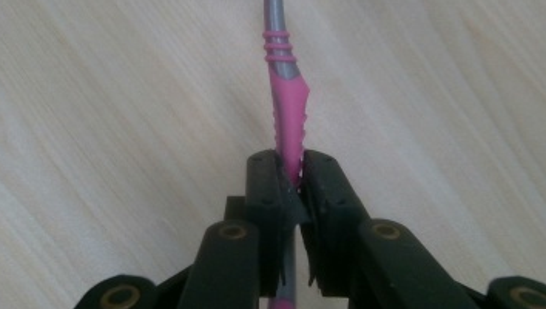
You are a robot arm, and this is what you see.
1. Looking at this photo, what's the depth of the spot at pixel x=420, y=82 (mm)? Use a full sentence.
The range from the camera to the spot at pixel x=420, y=82 is 155 mm.
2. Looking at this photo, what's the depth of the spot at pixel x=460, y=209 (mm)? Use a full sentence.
The range from the camera to the spot at pixel x=460, y=209 is 156 mm.
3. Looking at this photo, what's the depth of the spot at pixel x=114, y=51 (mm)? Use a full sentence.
The range from the camera to the spot at pixel x=114, y=51 is 144 mm.
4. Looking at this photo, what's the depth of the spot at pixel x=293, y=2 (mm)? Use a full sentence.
The range from the camera to the spot at pixel x=293, y=2 is 151 mm.
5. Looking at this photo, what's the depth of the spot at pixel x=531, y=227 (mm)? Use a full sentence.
The range from the camera to the spot at pixel x=531, y=227 is 159 mm.
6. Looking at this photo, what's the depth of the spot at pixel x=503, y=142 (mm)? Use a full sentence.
The range from the camera to the spot at pixel x=503, y=142 is 158 mm.
